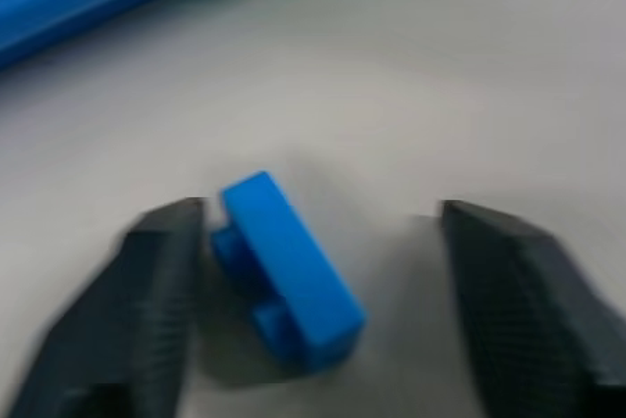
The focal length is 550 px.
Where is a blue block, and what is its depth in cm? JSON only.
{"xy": [308, 318], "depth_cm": 8.3}
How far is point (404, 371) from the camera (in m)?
0.089
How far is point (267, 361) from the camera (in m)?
0.092
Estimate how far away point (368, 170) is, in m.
0.114
